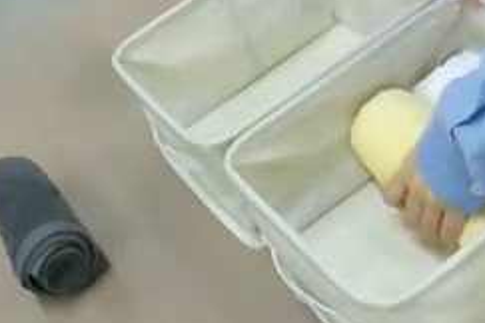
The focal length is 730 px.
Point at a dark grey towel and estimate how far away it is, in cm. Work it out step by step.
Location: (54, 254)
Edge pixels: (7, 249), (69, 206)
Size in pixels = sqrt((69 - 7)^2 + (249 - 206)^2) = 75 px
Actual size: about 7.7 cm
Depth = focal length * actual size / size in pixels = 730 * 7.7 / 75 = 74.9 cm
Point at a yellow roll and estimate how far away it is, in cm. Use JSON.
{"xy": [392, 120], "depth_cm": 58.9}
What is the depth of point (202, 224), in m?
0.734
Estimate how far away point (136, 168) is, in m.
0.820
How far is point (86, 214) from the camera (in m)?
0.808
